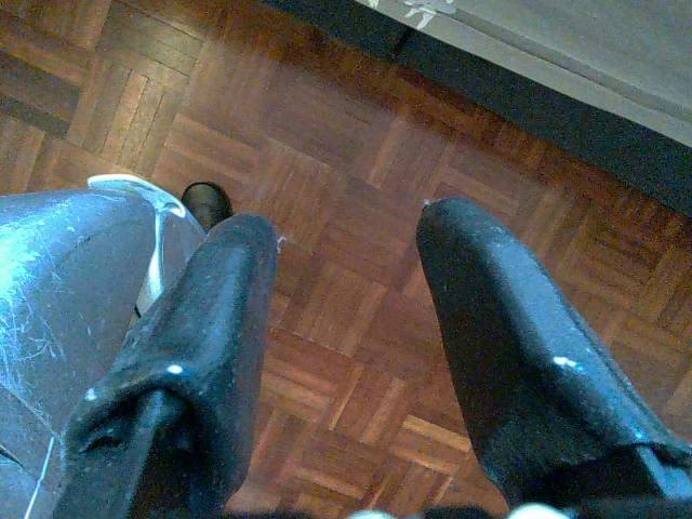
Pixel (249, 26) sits 60.2 centimeters from the camera.
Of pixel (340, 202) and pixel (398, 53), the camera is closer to pixel (398, 53).
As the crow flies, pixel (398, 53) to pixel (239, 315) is 58.3 centimeters.
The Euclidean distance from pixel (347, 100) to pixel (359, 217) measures 17.6 centimeters.
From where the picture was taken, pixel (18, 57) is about 60.2 centimeters away.
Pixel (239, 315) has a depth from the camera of 6.2 centimeters.
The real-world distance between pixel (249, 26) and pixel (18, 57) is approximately 32.3 centimeters.
